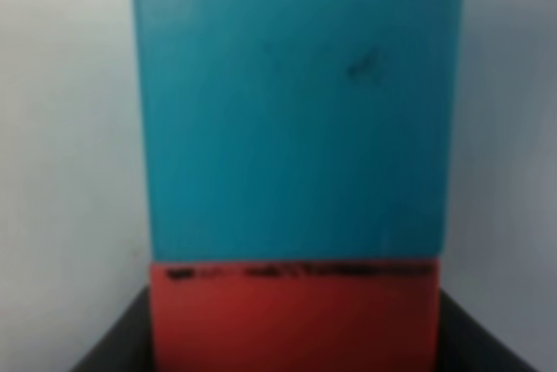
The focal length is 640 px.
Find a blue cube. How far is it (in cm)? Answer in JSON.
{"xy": [297, 106], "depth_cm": 8.5}
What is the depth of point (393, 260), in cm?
9.3
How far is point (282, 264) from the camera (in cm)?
9.1
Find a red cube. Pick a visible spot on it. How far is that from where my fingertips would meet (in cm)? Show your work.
Where the fingertips would meet: pixel (273, 311), depth ≈ 12.0 cm
Red cube: pixel (295, 334), depth ≈ 9.5 cm
Ahead = object depth - fingertip depth = 9.5 - 12.0 = -2.5 cm
Right of the fingertips ≈ 0.3 cm
Down from the fingertips ≈ -0.3 cm
Distance = √(ahead² + right² + down²) = √((-2.5)² + 0.3² + (-0.3)²) = 2.5 cm
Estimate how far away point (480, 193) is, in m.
0.131
